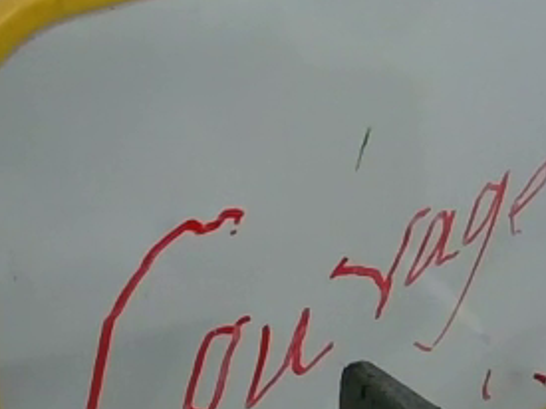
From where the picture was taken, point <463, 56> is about 0.21 m away.
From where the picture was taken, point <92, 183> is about 0.15 m away.
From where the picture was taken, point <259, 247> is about 0.20 m away.
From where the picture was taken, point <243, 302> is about 0.20 m away.
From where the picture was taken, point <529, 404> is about 0.41 m away.
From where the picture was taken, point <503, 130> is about 0.25 m away.
